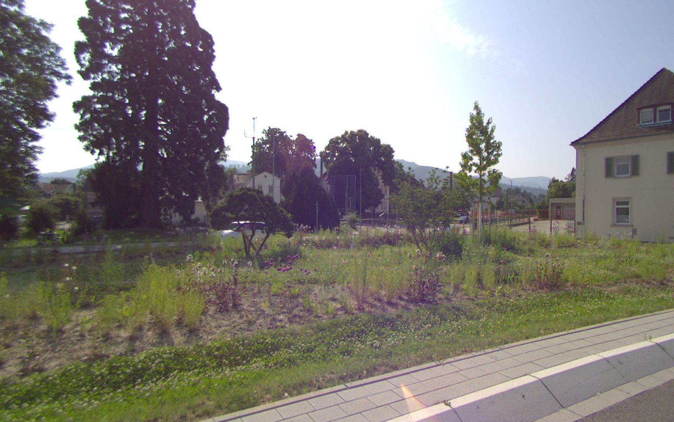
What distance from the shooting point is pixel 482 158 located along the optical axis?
622 inches

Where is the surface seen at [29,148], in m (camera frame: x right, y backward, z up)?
(-19.38, -24.05, 3.80)

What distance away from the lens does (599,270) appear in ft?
29.2

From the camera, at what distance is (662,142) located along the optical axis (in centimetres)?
3072

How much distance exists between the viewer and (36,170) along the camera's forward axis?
72.4 ft

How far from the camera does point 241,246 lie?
13.7 metres

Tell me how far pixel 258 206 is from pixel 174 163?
24539 mm

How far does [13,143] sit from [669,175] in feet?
151

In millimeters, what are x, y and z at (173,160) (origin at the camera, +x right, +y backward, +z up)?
(-14818, -34542, 4358)

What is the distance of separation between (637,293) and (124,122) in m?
34.0

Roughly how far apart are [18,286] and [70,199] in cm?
8174

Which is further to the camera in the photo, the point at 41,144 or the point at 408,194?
the point at 41,144

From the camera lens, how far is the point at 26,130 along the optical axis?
897 inches

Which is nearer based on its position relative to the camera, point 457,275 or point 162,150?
point 457,275

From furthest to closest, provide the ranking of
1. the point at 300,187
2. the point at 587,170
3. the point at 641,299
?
the point at 300,187 > the point at 587,170 > the point at 641,299

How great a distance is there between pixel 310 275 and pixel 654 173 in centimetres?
3555

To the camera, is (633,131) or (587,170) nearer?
(633,131)

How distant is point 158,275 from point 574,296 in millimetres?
7277

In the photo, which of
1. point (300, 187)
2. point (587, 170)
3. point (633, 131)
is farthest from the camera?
point (300, 187)

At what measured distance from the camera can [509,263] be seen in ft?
30.5

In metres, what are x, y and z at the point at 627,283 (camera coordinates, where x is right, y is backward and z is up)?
(6.08, -7.89, -1.45)

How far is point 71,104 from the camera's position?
30938 millimetres

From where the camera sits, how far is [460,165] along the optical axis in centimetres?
1727
